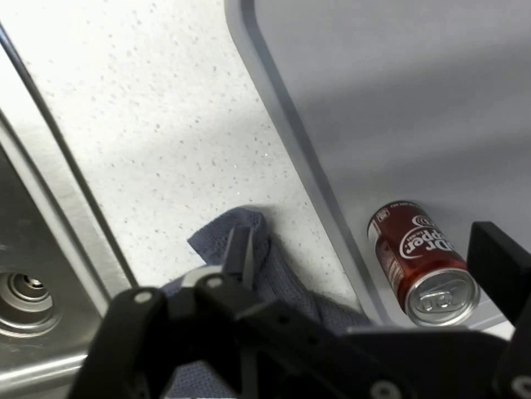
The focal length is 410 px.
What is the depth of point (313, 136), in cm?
33.0
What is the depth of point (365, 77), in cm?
31.6
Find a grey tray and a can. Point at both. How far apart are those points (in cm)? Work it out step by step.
Grey tray: at (449, 104), depth: about 33.0 cm
Can: at (434, 286), depth: about 27.6 cm
Gap across the image: about 14.0 cm
Depth gap = 33.0 - 27.6 = 5.4 cm
Straight-line distance = sqrt(gap across the image^2 + depth gap^2) = sqrt(14.0^2 + 5.4^2) = 15.0 cm
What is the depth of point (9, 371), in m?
0.565
